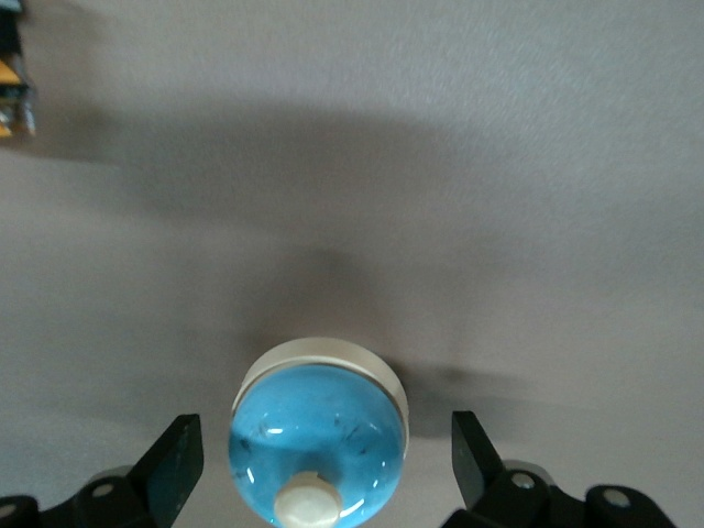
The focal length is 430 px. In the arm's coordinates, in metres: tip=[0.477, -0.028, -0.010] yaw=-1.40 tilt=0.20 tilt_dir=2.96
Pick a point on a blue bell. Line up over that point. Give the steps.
Blue bell: pixel (319, 431)
Going straight down, the gripper lands at: (326, 420)
Gap right in the picture ~ 0.003 m
Gap up in the picture ~ 0.023 m, ignoring height (the point only appears below the landing spot because of the viewpoint)
Picture right, in the arm's axes = (cos(yaw), sin(yaw)) = (cos(-1.40), sin(-1.40)) = (0.170, -0.985)
Picture up, in the arm's axes = (-sin(yaw), cos(yaw)) = (0.985, 0.170)
Move = gap right * picture right + gap up * picture up = 0.003 * (0.170, -0.985) + 0.023 * (0.985, 0.170) = (0.023, 0.001) m
Target = tip + move = (0.477, -0.028) + (0.023, 0.001) = (0.500, -0.027) m
Distance to move = sqrt(0.023**2 + 0.001**2) = 0.023 m
Lined up to begin with (within 0.02 m)? 0.023 >= 0.02, so no
